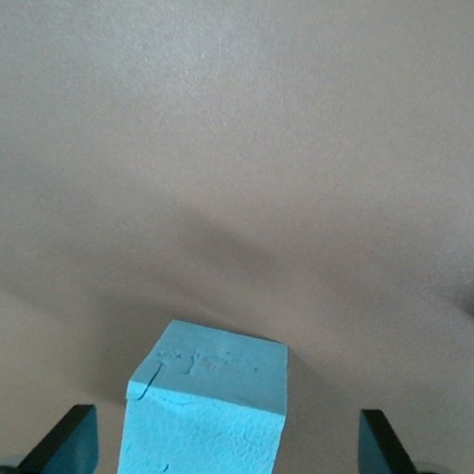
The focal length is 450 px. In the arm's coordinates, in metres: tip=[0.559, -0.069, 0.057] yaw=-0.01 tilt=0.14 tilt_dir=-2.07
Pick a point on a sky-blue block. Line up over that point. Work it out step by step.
Sky-blue block: pixel (206, 445)
Spot straight below the gripper: (229, 430)
Error right in the picture ≈ -0.009 m
Error up in the picture ≈ -0.007 m
Picture right, in the arm's axes = (cos(yaw), sin(yaw)) = (cos(-0.01), sin(-0.01)) = (1.000, -0.010)
Picture up, in the arm's axes = (-sin(yaw), cos(yaw)) = (0.010, 1.000)
Move = error right × picture right + error up × picture up = -0.009 × (1.000, -0.010) + (-0.007) × (0.010, 1.000) = (-0.009, -0.007) m
Target = tip + move = (0.559, -0.069) + (-0.009, -0.007) = (0.550, -0.076) m
Length of the move = √((-0.009)² + (-0.007)²) = 0.011 m
Lined up to begin with (within 0.02 m)? 0.011 < 0.02, so yes
